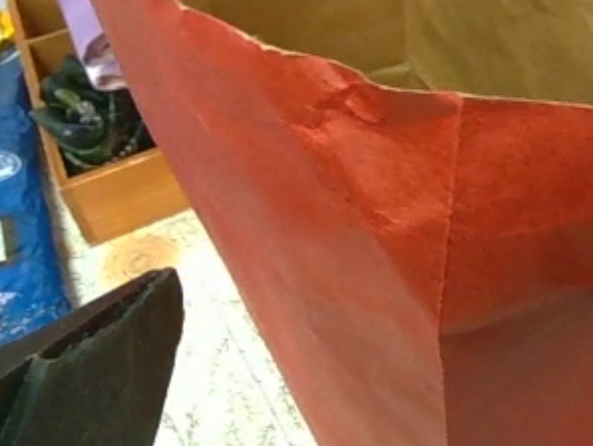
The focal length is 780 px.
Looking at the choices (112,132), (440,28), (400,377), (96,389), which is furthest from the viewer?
(112,132)

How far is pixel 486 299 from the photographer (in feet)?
0.378

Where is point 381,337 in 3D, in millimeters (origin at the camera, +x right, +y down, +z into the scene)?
(15, 20, 139)

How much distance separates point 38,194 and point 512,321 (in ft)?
1.399

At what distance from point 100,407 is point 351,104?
5.6 centimetres

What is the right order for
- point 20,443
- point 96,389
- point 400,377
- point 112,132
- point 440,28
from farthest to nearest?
point 112,132 → point 440,28 → point 400,377 → point 96,389 → point 20,443

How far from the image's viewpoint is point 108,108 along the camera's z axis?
461 millimetres

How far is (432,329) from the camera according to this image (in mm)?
118

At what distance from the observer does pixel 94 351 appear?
114mm

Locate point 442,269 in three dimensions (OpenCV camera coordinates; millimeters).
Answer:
(21, 7, 111)

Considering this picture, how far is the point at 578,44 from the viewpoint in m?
0.310

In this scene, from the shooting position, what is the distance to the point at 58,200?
0.521 m

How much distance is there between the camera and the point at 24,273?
1.486 feet

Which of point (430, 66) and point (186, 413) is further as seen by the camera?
point (430, 66)

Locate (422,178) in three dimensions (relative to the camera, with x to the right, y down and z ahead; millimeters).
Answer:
(17, -6, 104)

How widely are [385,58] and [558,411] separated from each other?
35.2 centimetres

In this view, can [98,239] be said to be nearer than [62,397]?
No

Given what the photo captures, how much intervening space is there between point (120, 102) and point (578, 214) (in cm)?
38.5

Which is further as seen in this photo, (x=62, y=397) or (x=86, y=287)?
(x=86, y=287)

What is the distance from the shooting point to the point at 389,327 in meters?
0.132

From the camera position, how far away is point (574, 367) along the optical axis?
5.33 inches

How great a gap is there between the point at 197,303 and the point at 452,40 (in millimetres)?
200

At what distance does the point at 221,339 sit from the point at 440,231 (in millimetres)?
324
